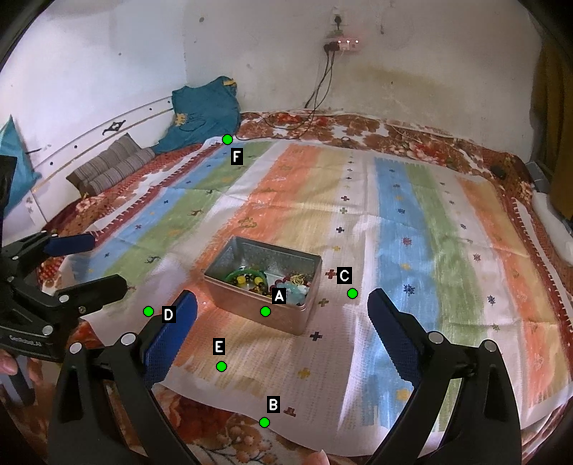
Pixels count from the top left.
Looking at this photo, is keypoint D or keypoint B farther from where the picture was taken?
keypoint D
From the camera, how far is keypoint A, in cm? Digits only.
25.8
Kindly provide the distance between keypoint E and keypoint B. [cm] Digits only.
9.5
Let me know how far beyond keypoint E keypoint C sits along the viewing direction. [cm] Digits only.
8.1
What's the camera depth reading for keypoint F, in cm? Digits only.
88.9
